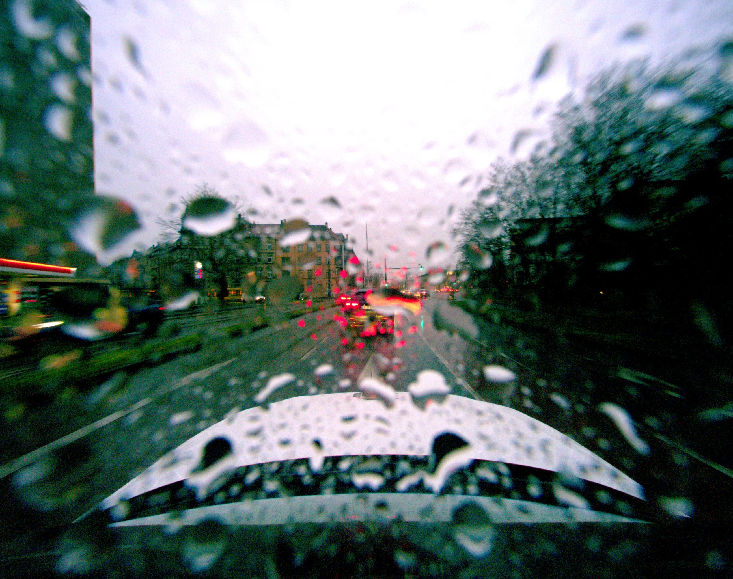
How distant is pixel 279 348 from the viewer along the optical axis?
758 cm

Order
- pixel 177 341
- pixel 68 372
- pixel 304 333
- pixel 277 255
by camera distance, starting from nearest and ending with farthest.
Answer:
1. pixel 68 372
2. pixel 177 341
3. pixel 304 333
4. pixel 277 255

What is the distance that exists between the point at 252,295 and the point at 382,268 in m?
46.2

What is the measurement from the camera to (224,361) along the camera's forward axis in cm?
633

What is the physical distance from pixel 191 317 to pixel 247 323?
73.1ft

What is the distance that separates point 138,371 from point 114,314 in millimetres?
6338

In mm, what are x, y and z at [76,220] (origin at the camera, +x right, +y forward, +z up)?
(-40083, 37277, 8994)

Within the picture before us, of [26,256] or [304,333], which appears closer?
[304,333]

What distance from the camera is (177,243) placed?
33.9 metres

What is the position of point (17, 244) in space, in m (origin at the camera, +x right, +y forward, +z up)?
(-39.80, 30.83, 4.81)

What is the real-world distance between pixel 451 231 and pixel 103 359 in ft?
86.8

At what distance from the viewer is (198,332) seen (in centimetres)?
825

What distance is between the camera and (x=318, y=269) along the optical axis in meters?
72.0

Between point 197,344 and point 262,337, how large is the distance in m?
2.23

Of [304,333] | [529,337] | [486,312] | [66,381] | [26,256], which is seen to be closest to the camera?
[66,381]

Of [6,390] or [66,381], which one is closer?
[6,390]

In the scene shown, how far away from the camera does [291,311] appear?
64.2 feet

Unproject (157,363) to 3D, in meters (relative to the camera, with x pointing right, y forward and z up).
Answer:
(-4.76, 6.10, -1.65)

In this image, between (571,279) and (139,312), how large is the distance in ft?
117

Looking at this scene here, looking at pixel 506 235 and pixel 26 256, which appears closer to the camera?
pixel 506 235

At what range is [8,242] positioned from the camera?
30.0 meters

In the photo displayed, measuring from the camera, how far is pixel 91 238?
39.3 meters

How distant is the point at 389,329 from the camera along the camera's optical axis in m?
9.30
